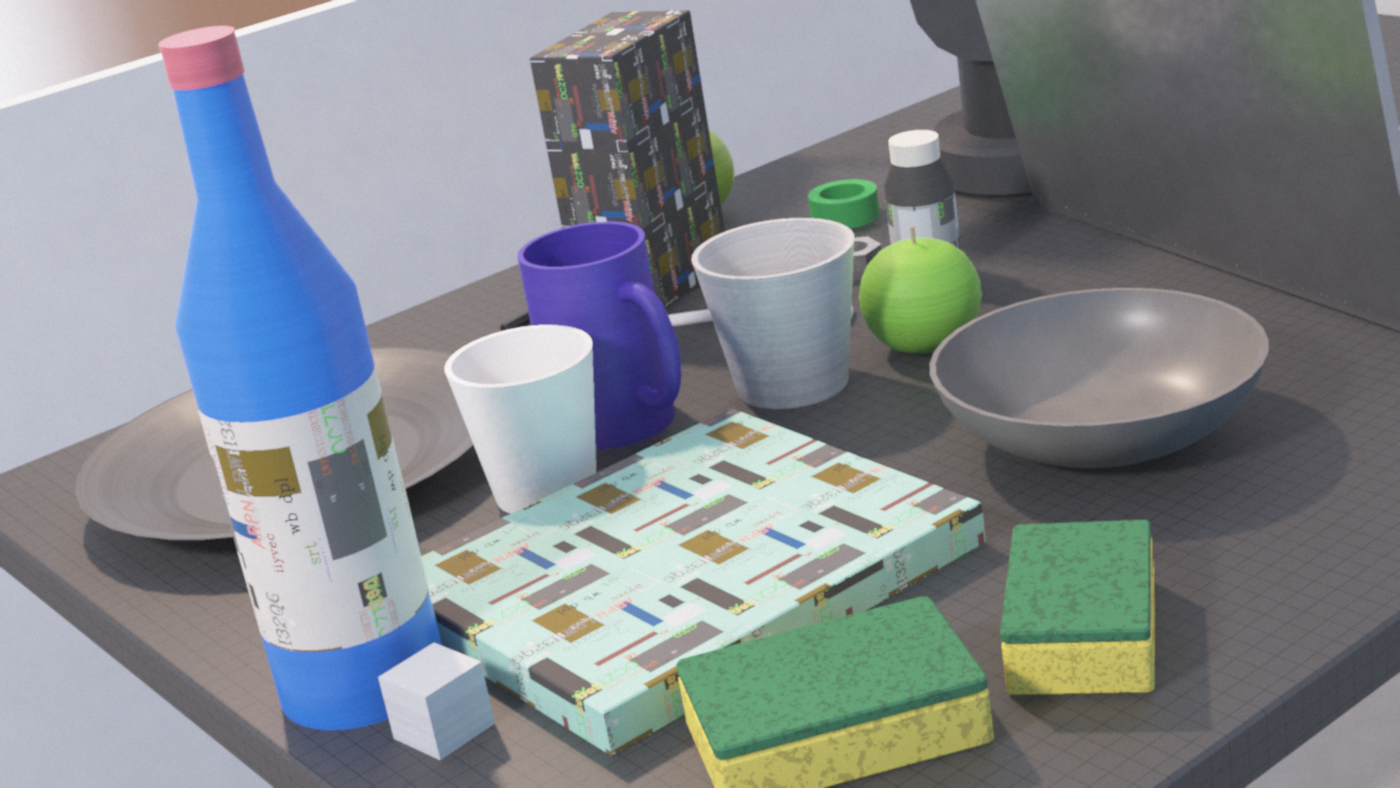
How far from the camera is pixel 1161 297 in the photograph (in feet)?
3.515

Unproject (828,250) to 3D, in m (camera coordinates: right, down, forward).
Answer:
(0.072, -0.081, 1.140)

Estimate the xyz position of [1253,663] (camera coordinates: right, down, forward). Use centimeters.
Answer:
(22.5, 11.0, 82.3)

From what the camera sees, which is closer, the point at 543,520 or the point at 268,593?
the point at 268,593

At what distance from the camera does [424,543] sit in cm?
103.6

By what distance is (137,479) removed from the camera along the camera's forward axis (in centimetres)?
113.7

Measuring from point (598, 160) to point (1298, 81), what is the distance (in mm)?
421

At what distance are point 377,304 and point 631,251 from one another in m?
0.622

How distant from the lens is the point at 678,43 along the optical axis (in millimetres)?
1274

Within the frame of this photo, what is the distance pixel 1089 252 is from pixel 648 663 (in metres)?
0.527

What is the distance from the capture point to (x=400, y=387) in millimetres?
1202

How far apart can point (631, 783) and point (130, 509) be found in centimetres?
41.0

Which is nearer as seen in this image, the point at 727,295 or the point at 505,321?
the point at 727,295

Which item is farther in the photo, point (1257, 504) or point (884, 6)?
point (884, 6)

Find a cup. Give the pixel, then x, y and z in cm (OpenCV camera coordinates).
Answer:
(531, 416), at (-8.5, 1.1, 101.4)

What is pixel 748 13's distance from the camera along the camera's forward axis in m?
1.826

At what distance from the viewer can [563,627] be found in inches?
35.09

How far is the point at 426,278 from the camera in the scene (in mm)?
1677
